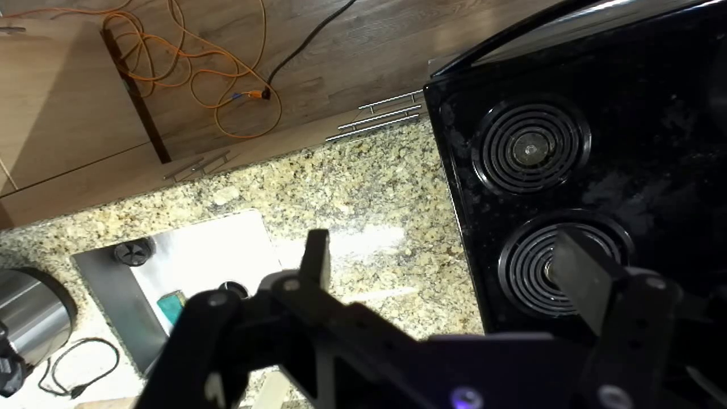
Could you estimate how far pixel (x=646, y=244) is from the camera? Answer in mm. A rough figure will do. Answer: Maybe 737 millimetres.
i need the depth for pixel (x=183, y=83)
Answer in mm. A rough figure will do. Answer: I'd estimate 1636 millimetres.
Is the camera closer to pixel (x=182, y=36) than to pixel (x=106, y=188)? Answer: no
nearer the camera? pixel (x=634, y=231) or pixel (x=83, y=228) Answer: That's pixel (x=634, y=231).
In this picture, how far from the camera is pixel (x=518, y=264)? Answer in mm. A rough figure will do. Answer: The depth is 776 millimetres.
